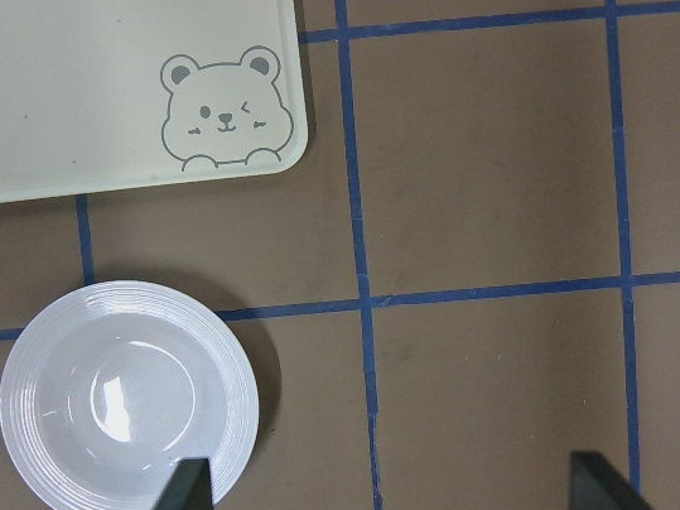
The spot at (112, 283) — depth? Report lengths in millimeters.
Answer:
Around 497 millimeters.
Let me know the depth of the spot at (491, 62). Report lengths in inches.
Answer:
Around 20.4 inches.
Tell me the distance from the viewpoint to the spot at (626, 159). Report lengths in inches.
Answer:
Around 20.6 inches.
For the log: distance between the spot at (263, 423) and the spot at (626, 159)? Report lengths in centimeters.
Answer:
Around 40.6 centimeters.
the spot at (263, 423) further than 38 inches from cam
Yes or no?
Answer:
No.
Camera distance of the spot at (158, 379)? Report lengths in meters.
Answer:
Around 0.531 meters.
